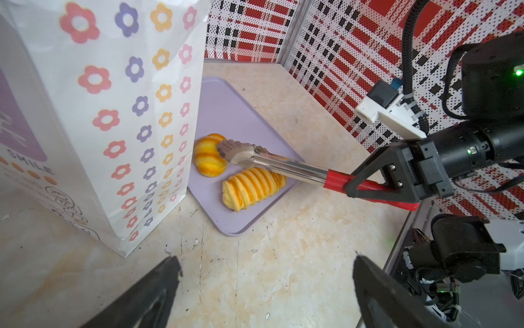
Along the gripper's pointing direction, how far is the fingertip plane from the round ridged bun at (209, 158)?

23.9 cm.

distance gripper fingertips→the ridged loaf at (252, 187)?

23.1 cm.

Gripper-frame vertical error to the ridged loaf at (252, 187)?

9.5 cm down.

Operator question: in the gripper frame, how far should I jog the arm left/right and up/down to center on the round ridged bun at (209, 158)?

9.8 cm left, 5.6 cm down.

